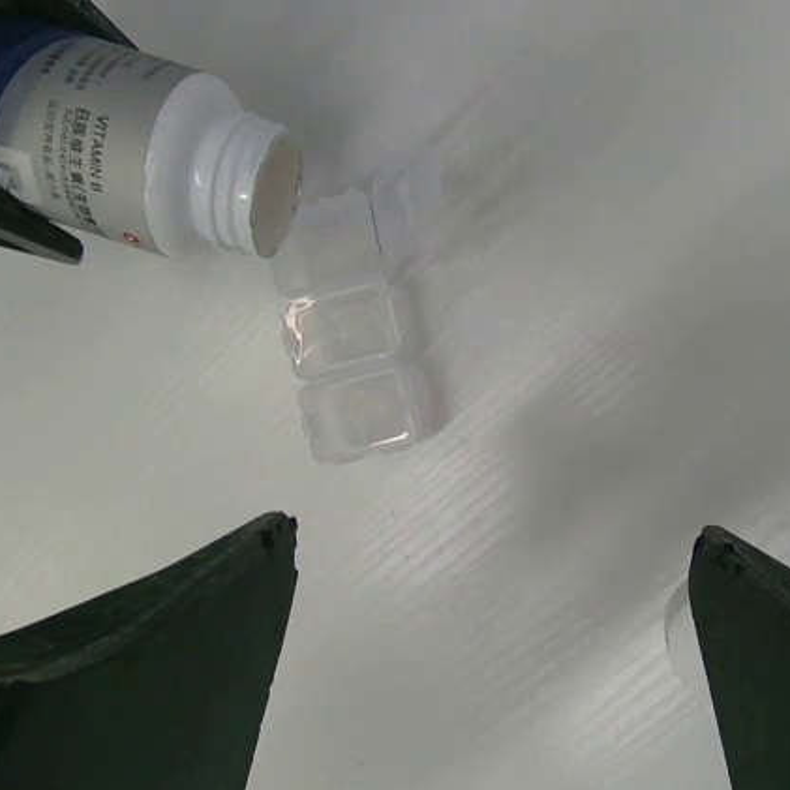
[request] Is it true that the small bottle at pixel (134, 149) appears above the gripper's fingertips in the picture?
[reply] Yes.
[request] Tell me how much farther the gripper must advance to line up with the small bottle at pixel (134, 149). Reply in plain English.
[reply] Counting only the direction the gripper points, the small bottle at pixel (134, 149) is ahead of the jaw tips by 9.1 cm.
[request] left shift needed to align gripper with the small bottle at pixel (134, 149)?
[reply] Yes.
